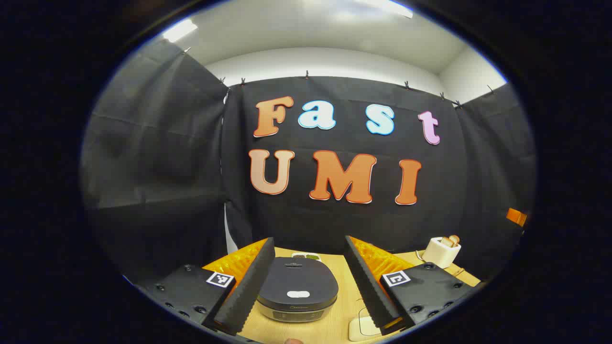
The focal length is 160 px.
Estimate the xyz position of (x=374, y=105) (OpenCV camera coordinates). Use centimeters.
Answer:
(42.4, -48.0, 79.4)

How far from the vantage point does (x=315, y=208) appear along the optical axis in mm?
806

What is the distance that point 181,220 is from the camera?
0.568 m

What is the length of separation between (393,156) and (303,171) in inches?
20.71

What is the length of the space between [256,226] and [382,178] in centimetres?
81.9

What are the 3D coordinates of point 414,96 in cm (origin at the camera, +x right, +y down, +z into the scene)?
(79.4, -64.6, 76.6)

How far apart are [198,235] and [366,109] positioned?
1336mm

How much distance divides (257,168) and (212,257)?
0.794m

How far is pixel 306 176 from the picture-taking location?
32.08 inches

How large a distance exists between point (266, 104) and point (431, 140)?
111.5 cm

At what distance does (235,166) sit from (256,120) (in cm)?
35.2

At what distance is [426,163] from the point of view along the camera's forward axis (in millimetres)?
744

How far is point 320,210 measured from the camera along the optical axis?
803mm

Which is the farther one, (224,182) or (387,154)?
(224,182)

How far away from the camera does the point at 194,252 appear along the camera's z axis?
0.621 m

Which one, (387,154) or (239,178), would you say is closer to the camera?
(387,154)

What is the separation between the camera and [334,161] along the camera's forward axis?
0.799m

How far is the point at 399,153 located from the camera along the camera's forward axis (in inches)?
30.36

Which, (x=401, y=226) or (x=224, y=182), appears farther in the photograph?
(x=224, y=182)

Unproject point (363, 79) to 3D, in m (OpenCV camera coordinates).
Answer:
(0.398, -0.744, 0.807)

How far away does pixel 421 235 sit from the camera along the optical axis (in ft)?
2.356
